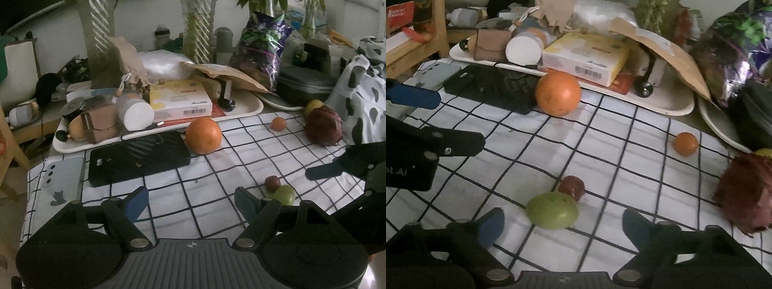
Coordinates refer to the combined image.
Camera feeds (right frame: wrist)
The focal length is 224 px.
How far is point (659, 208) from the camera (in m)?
0.18
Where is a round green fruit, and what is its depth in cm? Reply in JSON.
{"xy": [552, 210], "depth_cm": 15.6}
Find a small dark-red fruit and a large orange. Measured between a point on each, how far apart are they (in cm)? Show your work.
Small dark-red fruit: pixel (571, 186), depth ≈ 17.8 cm
Large orange: pixel (558, 93), depth ≈ 23.0 cm
Difference across the image ≈ 9.1 cm
Depth difference = 23.0 − 17.8 = 5.2 cm
Distance = √(difference across the image² + depth difference²) = √(9.1² + 5.2²) = 10.5 cm
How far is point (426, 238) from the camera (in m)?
0.07
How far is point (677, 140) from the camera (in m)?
0.23
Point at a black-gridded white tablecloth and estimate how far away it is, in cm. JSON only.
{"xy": [626, 158], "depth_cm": 22.0}
